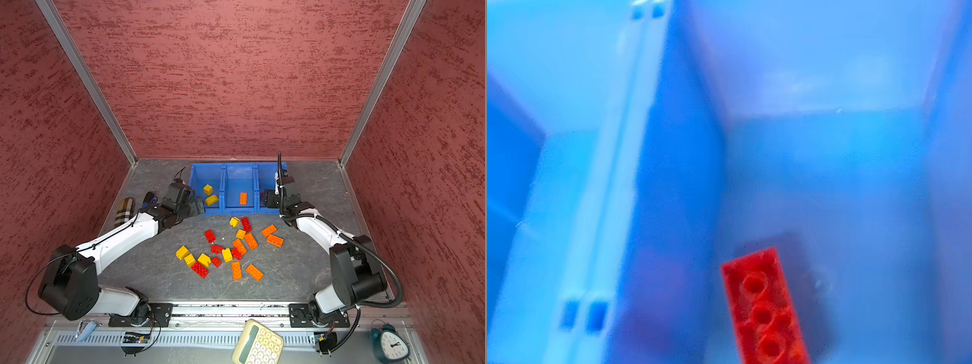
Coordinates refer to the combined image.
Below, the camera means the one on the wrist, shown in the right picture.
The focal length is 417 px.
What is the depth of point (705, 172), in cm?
23.8
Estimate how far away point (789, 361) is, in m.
0.207
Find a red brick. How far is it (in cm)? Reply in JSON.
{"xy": [765, 318], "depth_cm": 21.8}
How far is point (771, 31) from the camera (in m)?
0.224
